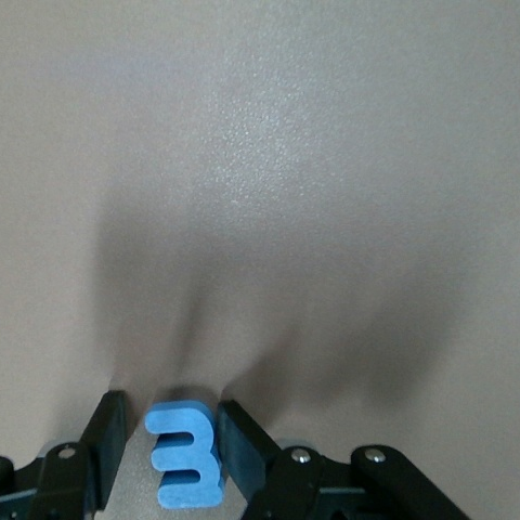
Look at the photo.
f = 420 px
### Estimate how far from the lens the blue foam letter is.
around 14.0 centimeters

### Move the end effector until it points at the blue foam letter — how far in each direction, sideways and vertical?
right by 0.5 centimeters, down by 0.1 centimeters

